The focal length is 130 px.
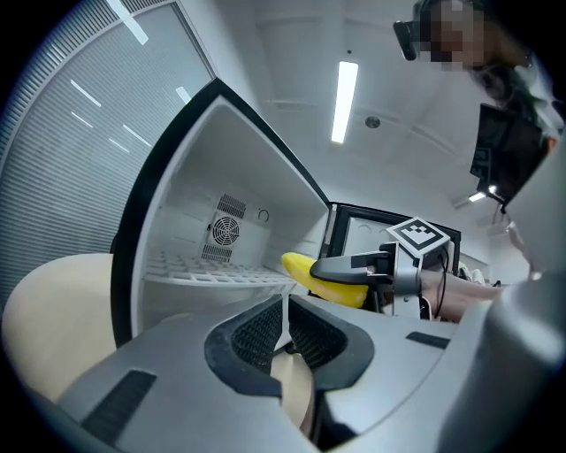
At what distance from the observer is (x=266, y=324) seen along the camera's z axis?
8.1 centimetres

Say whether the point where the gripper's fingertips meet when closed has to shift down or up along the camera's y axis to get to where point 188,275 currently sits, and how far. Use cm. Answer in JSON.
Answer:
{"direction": "down", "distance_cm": 2.3}

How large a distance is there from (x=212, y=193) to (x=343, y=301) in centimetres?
36.7

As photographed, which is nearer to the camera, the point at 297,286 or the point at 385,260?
the point at 385,260

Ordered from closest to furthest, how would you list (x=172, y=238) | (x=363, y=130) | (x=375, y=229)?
(x=172, y=238), (x=375, y=229), (x=363, y=130)

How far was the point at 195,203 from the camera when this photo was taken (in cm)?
29.4

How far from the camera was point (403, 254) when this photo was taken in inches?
4.76

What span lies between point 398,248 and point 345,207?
9.90 inches

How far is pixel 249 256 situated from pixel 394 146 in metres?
3.411

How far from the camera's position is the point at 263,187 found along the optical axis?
33.9 centimetres

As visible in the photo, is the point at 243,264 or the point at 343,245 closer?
the point at 343,245

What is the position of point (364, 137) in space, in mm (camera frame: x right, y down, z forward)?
(1660, -1834, 2199)

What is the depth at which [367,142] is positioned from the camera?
90.54 inches

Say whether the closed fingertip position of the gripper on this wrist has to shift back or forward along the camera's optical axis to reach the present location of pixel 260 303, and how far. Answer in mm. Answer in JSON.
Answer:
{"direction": "back", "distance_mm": 21}

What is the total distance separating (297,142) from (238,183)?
3173 mm

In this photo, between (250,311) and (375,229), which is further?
(375,229)

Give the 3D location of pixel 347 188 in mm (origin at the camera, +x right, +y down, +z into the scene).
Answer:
(1417, -869, 2778)

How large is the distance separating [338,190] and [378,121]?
65.31 inches

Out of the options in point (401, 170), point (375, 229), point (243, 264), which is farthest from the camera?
point (401, 170)

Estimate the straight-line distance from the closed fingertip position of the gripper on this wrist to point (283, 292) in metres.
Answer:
0.319

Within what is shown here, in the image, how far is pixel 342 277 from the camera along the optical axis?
0.495ft

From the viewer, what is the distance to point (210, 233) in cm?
33.1

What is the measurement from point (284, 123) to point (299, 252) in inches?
118.06

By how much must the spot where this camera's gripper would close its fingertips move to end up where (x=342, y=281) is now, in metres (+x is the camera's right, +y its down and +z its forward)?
(0.066, 0.016, 0.043)

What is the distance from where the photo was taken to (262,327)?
76 mm

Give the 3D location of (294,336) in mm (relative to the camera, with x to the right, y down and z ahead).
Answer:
(9, 91, 92)

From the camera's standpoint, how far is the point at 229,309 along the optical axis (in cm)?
7.7
